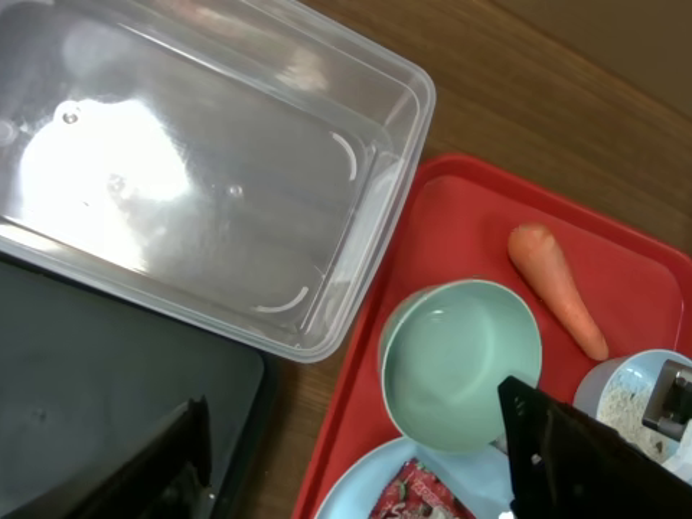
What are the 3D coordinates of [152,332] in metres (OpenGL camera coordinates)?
(-0.131, -0.050, -0.329)

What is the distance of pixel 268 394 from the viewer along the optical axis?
0.337 metres

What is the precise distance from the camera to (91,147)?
338 mm

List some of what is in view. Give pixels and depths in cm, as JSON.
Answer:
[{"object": "black tray", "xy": [64, 359], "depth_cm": 31.8}]

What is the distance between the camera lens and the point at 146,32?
35.1 centimetres

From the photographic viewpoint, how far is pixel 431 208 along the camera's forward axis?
37.5 cm

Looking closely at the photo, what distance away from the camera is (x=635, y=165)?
41.7 cm

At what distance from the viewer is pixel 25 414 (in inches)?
12.22

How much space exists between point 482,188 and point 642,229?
0.164 metres

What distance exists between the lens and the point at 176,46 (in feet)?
1.161

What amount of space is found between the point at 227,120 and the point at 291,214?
8.4 centimetres

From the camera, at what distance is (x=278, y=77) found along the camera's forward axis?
354 mm

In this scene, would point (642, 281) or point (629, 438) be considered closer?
point (629, 438)

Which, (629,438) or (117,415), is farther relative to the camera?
(629,438)

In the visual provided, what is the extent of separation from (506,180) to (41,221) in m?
0.342

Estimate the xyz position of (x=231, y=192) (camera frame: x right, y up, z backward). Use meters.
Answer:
(-0.083, 0.049, -0.349)

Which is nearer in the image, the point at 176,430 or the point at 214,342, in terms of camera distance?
the point at 176,430

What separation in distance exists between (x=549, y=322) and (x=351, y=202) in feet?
0.633
